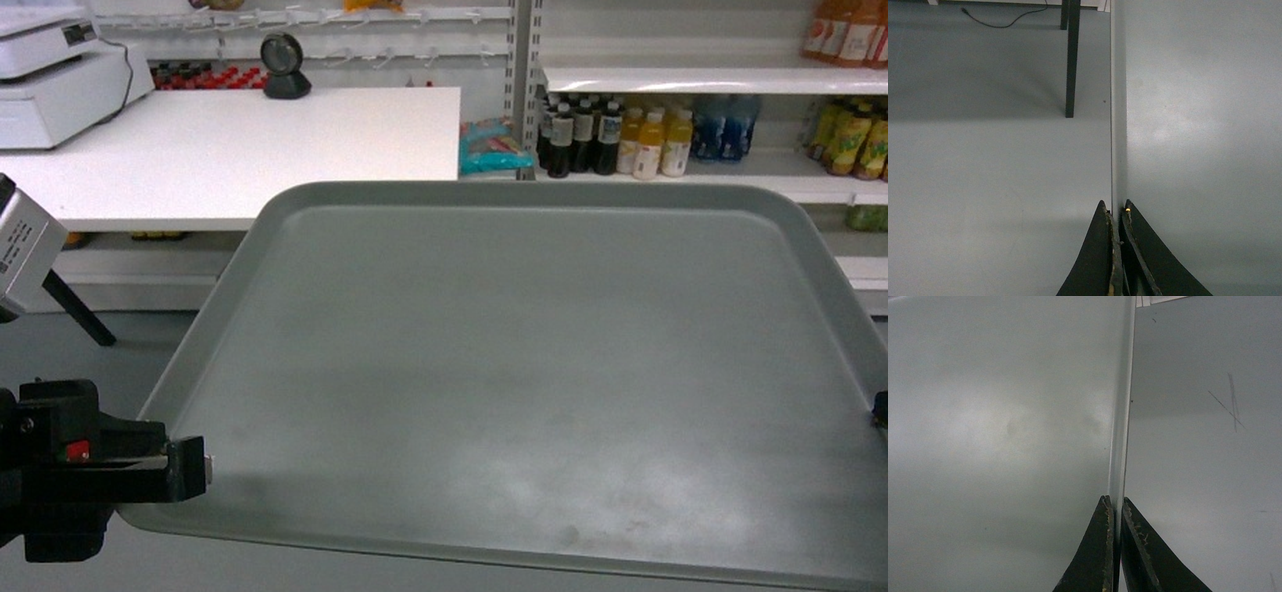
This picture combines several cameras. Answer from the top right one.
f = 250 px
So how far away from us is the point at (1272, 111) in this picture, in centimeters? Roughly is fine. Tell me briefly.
The camera is separated from the point at (1272, 111) by 12cm.
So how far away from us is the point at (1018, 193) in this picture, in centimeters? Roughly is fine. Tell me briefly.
The camera is separated from the point at (1018, 193) by 96cm.
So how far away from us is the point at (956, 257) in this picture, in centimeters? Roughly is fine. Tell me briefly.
The camera is separated from the point at (956, 257) by 85cm.
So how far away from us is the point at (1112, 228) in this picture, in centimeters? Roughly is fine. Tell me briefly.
The camera is separated from the point at (1112, 228) by 8cm.
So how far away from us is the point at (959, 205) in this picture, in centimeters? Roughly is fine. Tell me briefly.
The camera is separated from the point at (959, 205) by 93cm.
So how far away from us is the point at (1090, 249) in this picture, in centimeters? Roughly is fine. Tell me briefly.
The camera is separated from the point at (1090, 249) by 7cm.
